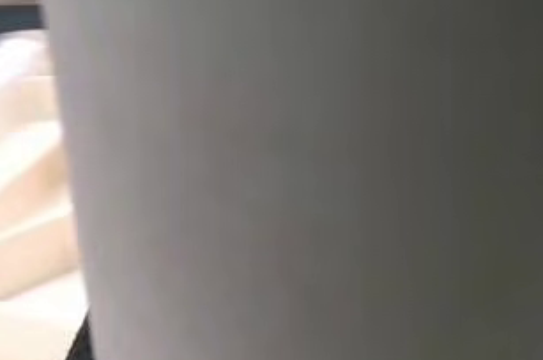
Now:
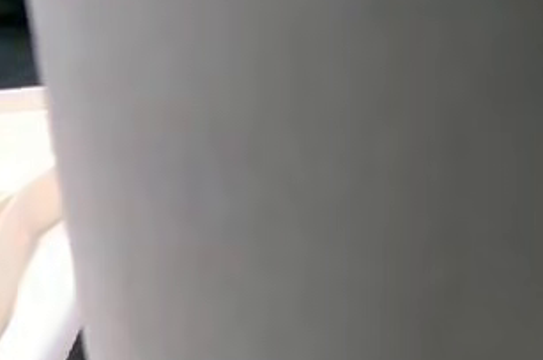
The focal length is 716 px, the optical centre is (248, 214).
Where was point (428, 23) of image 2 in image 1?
out of view
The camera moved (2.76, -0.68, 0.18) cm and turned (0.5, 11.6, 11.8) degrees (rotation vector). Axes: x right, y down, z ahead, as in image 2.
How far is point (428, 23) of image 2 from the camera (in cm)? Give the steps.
Match in image 1: out of view, so can't triangulate
Estimated depth ≈ 4.4 cm
